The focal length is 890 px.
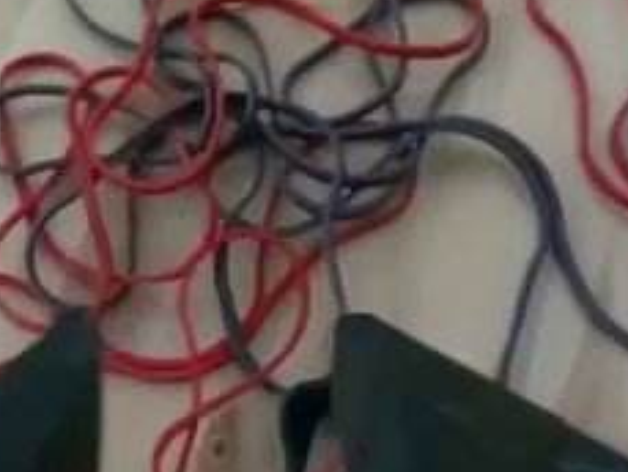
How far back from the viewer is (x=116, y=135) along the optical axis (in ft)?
0.738

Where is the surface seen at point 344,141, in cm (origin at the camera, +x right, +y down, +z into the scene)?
(0.6, -2.3, 22.3)

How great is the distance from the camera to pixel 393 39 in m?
0.239

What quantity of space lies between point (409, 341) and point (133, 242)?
4.86 inches

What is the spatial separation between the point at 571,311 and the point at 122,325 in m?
0.099

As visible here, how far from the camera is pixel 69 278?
0.206 metres

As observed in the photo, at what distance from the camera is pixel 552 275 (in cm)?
21.0

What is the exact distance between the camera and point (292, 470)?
0.599 feet

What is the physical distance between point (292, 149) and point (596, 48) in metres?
0.082

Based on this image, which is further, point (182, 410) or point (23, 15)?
point (23, 15)

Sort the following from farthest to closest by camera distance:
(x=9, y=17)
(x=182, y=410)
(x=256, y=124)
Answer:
(x=9, y=17) → (x=256, y=124) → (x=182, y=410)

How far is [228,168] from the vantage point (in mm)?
220

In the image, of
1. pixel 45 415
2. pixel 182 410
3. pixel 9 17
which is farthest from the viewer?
pixel 9 17

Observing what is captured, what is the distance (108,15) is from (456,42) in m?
0.094

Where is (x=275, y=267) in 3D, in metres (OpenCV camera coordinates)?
(-0.010, 0.007, 0.208)

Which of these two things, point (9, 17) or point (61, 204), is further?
point (9, 17)

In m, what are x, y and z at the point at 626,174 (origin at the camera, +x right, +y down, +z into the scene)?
(0.070, -0.014, 0.221)

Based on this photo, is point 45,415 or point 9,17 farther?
point 9,17

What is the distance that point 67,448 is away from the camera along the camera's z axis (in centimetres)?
7.8

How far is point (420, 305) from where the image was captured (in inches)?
8.11

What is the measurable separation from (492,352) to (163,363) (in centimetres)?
7.1

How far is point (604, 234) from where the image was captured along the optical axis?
0.706 ft

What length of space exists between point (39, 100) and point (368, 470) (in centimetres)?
16.7
